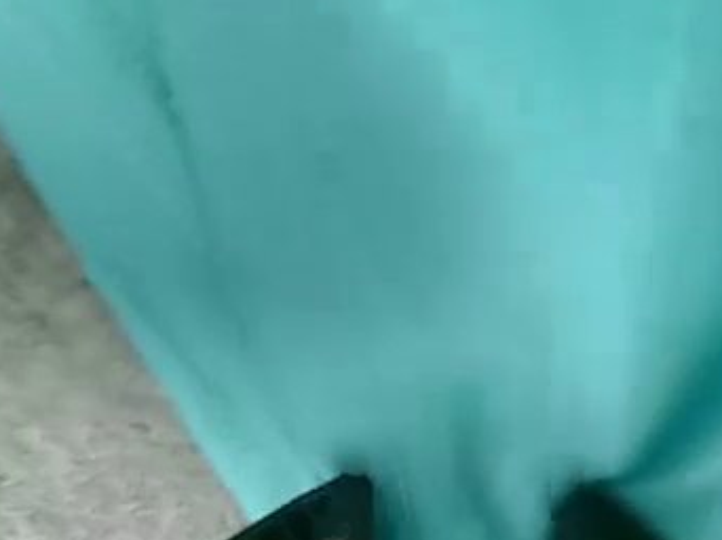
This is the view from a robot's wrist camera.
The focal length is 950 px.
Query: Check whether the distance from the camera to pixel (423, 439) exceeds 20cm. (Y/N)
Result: N
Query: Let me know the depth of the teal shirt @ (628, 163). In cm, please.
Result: 9.6cm
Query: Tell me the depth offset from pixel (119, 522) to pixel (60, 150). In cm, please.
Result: -3.1cm
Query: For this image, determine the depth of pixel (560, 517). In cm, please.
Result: 11.7cm
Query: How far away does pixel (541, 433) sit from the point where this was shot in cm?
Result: 11.4cm
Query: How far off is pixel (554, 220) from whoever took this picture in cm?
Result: 10.0cm
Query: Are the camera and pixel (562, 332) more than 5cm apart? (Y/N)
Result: Y
